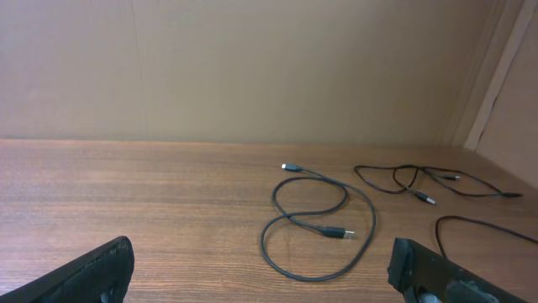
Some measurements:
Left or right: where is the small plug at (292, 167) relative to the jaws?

Right.

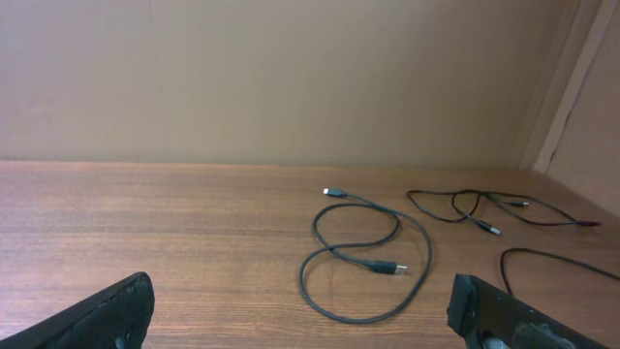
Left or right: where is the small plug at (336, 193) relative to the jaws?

Right.

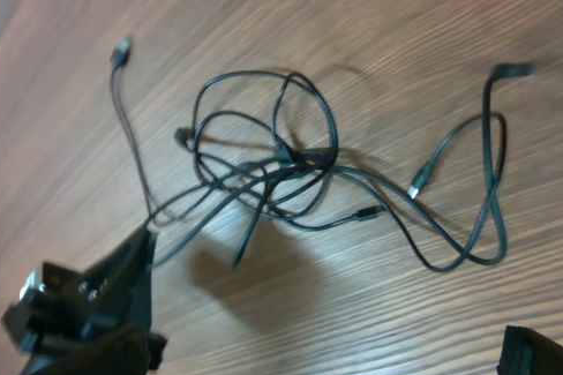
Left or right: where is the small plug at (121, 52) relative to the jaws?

Left.

